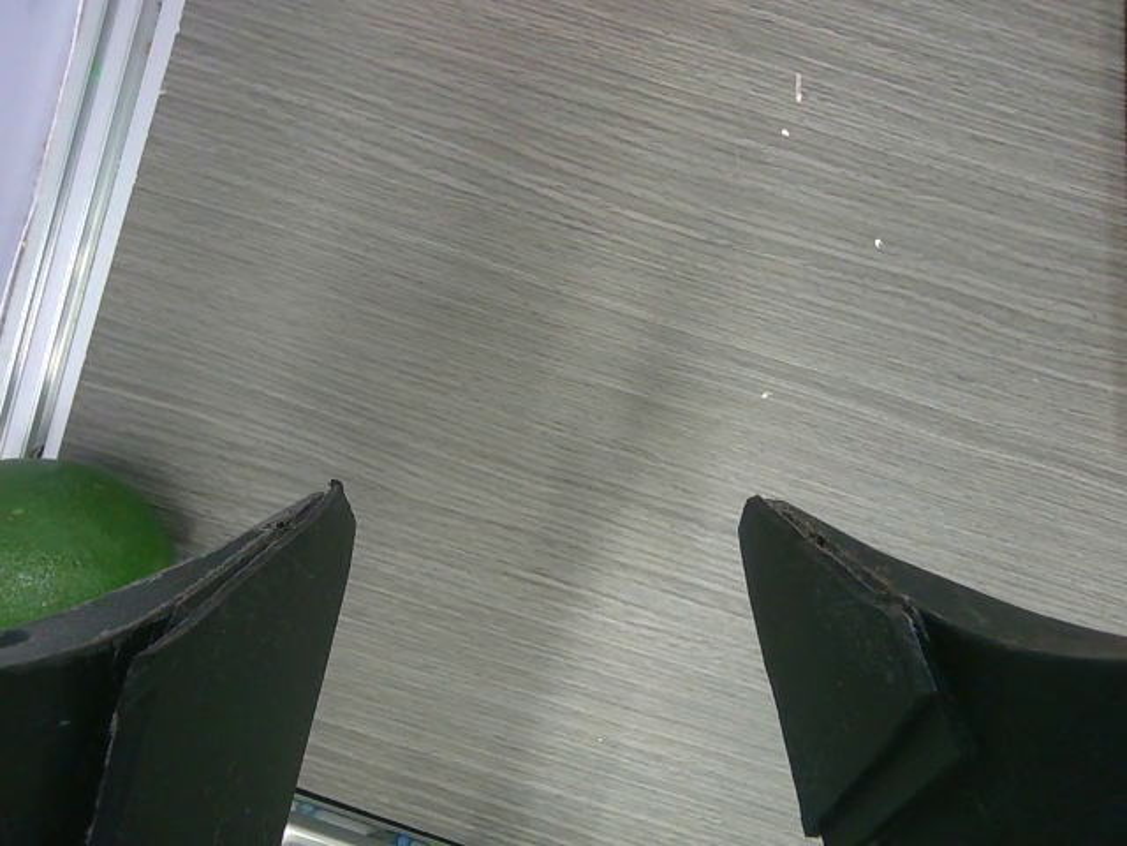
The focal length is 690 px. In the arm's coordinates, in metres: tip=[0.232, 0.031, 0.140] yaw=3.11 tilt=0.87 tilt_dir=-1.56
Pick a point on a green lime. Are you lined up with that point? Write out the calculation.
Green lime: pixel (80, 533)
Spot straight below the gripper: (568, 470)
Error right in the image ~ -0.164 m
Error up in the image ~ -0.018 m
Image right, in the arm's axes = (cos(yaw), sin(yaw)) = (cos(3.11), sin(3.11)) = (-1.000, 0.032)
Image up, in the arm's axes = (-sin(yaw), cos(yaw)) = (-0.032, -1.000)
Move = error right * image right + error up * image up = -0.164 * (-1.000, 0.032) + (-0.018) * (-0.032, -1.000) = (0.165, 0.013) m
Goal = tip + move = (0.232, 0.031) + (0.165, 0.013) = (0.397, 0.044) m
Length of the move = sqrt(0.165**2 + 0.013**2) = 0.166 m
Lined up (within 0.02 m)? 0.166 >= 0.02, so no
